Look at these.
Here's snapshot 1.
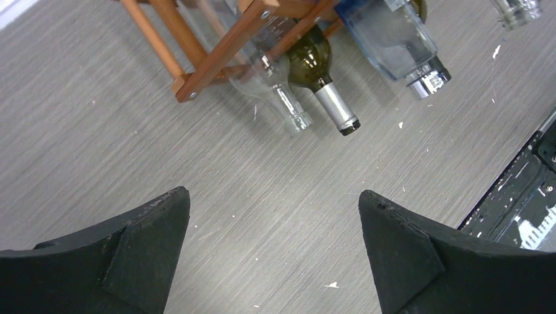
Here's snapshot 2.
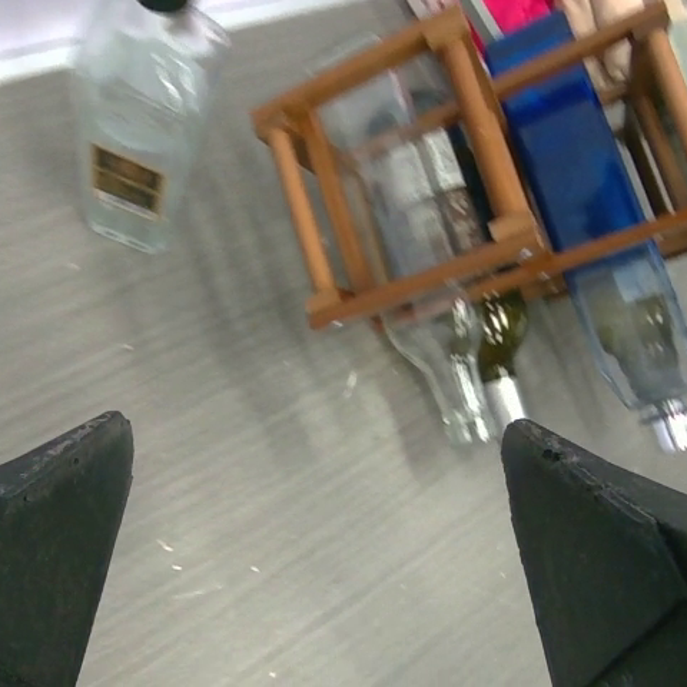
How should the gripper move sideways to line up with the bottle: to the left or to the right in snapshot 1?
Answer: right
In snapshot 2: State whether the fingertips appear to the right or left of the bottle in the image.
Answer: right
